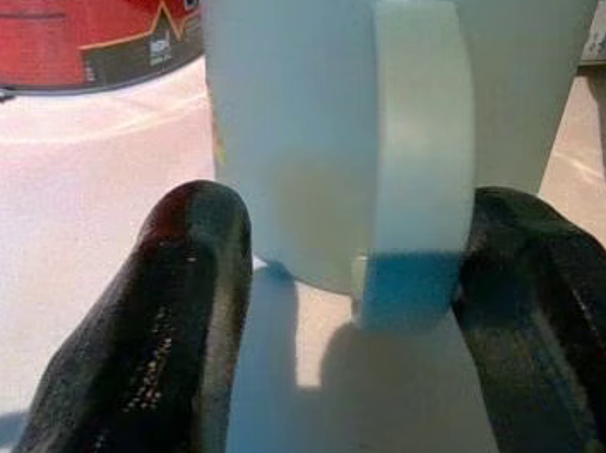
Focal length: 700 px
Prompt: What's the depth to pixel x=322, y=327, in inches? Tell me briefly.
Response: Estimated at 5.4 inches.

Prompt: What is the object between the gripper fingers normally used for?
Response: Holding drinks

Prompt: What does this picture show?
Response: It shows a close-up of a pale mug between two dark gripper fingers on a light surface.

Prompt: Between pixel x=445, y=166 and pixel x=505, y=57, how far is it, in inches? Tell me briefly.
Response: I get 1.7 inches.

Prompt: the handle at x=418, y=149 further than 6 inches from cam
Response: no

Prompt: Pixel x=445, y=166 — depth, in inches? Tell me briefly.
Response: Its depth is about 3.0 inches.

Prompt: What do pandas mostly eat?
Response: Bamboo

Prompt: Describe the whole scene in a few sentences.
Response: A pale mug stands on a light surface with its handle facing the camera, and two dark gripper fingers reach in on either side of it. Part of a red and black container shows at the upper left. Bright light casts clear shadows on the surface below the mug.

